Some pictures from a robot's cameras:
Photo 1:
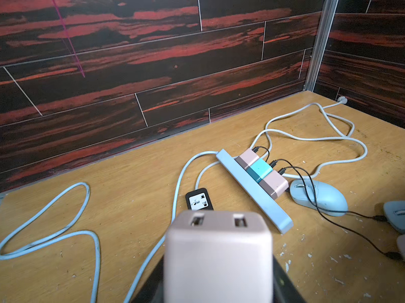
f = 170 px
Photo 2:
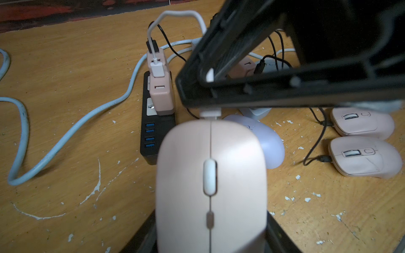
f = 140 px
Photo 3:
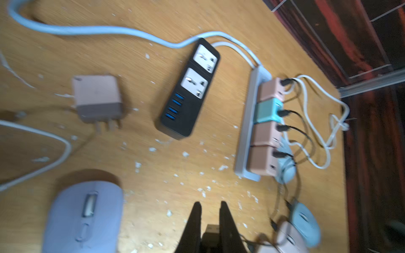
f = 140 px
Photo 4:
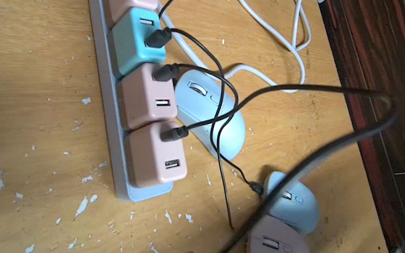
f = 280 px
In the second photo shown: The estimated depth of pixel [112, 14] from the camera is 42.6 cm.
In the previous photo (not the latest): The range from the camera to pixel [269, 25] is 40.9 cm.
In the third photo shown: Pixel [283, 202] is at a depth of 33.0 cm.
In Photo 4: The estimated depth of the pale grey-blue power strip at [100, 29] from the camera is 23.7 cm.
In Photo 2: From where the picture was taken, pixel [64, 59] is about 30.0 cm away.
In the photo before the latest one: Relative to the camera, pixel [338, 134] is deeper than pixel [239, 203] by 30.2 cm.
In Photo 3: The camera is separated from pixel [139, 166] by 18.8 cm.
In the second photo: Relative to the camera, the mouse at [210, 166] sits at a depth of 6.8 cm.
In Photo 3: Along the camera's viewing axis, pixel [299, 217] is 31.5 cm out.
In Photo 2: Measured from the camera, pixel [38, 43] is 31.8 cm away.
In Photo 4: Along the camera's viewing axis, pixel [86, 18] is 25.4 cm out.
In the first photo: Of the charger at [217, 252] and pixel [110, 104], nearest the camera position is the charger at [217, 252].
